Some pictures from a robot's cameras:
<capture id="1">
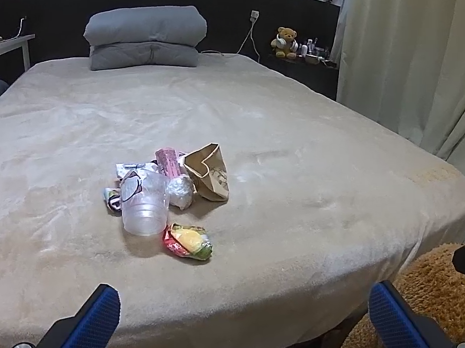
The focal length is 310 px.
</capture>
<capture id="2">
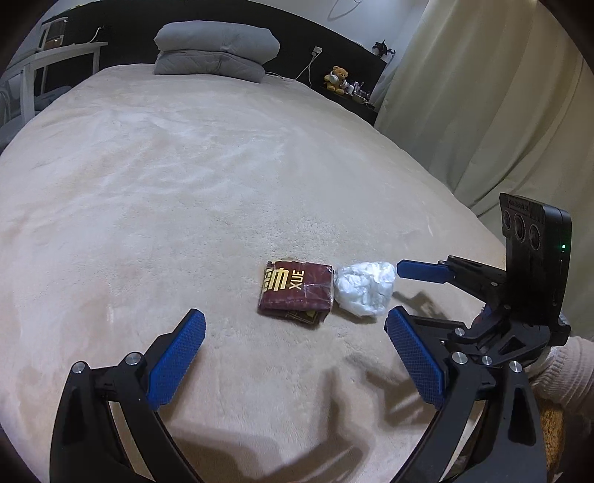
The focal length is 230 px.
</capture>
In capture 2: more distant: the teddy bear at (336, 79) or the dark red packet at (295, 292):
the teddy bear
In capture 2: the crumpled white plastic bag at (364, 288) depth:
183 millimeters
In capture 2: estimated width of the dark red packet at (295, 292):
56 millimeters
